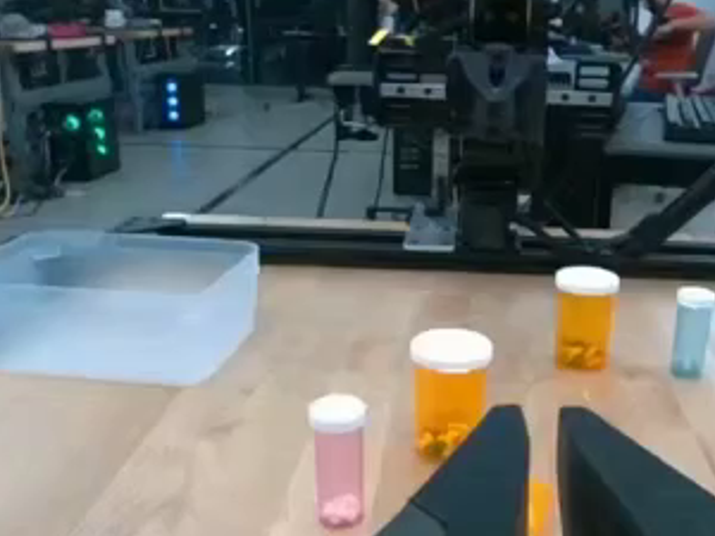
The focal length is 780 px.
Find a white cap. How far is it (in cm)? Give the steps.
Position in the image: (454, 351)
Endpoints: (411, 351), (492, 351)
Span in pixels = 492 − 411 = 81 px
Physical span ≈ 4.4 cm
Distance = focal length × physical span / span in pixels = 780 × 4.4 / 81 = 42.4 cm
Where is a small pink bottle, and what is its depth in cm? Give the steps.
Position in the image: (337, 413)
Endpoints: (337, 394), (337, 527)
Span in pixels = 527 − 394 = 133 px
Physical span ≈ 6.6 cm
Distance = focal length × physical span / span in pixels = 780 × 6.6 / 133 = 38.7 cm
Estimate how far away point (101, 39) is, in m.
4.455
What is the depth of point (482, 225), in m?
0.753
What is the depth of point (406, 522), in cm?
7.2
